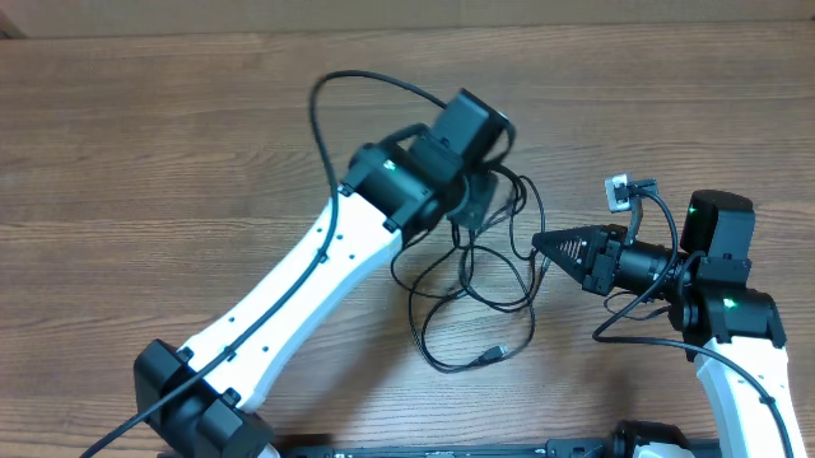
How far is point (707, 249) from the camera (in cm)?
57.2
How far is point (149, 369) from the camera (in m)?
0.402
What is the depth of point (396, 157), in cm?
46.9
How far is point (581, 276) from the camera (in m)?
0.663
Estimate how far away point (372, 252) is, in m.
0.445
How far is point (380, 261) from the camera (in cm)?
47.1
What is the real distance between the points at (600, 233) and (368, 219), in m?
0.314
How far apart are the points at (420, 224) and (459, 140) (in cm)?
8.7
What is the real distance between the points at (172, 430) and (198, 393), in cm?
3.2
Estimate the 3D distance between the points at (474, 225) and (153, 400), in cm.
35.6
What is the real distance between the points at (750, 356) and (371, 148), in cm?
37.2
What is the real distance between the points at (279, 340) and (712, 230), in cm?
42.3
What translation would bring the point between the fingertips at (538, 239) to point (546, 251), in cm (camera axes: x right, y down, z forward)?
0.8, 1.3, -1.0
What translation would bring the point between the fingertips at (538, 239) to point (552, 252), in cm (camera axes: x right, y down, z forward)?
1.3, 1.5, -1.4
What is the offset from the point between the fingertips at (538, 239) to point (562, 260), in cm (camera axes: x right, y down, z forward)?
2.3, 2.3, -2.2
